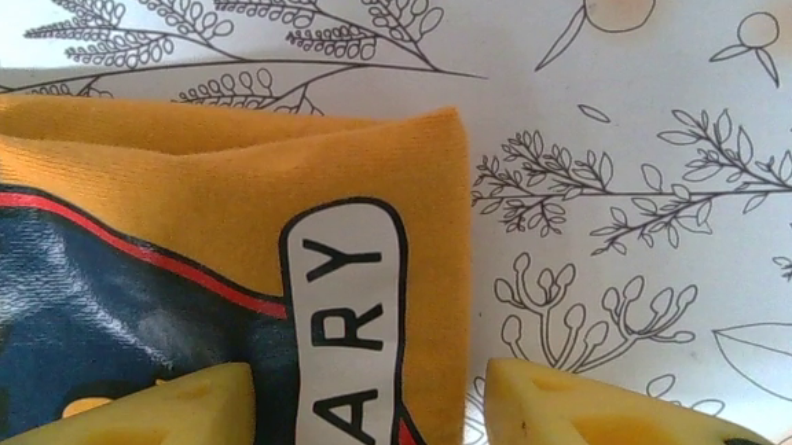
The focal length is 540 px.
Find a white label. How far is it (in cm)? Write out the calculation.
Pixel: (343, 249)
Edge pixels: (299, 355), (400, 355)
Size in the image = 400 − 299 = 101 px
Actual size ≈ 1.6 cm
Distance from the camera = focal length × actual size / size in the image = 540 × 1.6 / 101 = 8.6 cm
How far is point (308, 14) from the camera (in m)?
0.088
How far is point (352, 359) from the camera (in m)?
0.083
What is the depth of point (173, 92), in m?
0.092
